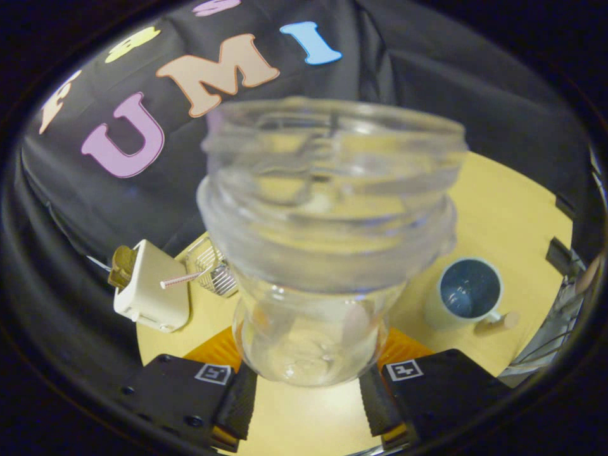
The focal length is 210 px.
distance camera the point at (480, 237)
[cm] 26.9 cm.
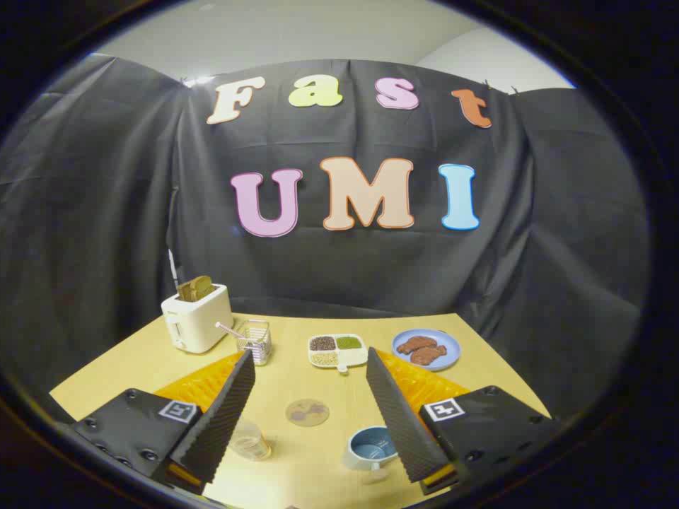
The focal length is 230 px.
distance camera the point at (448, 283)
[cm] 88.0 cm.
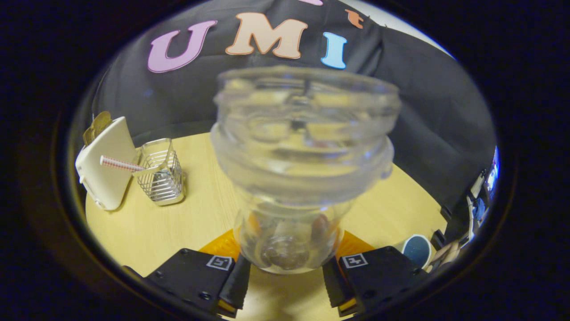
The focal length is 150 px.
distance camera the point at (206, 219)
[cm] 19.1 cm.
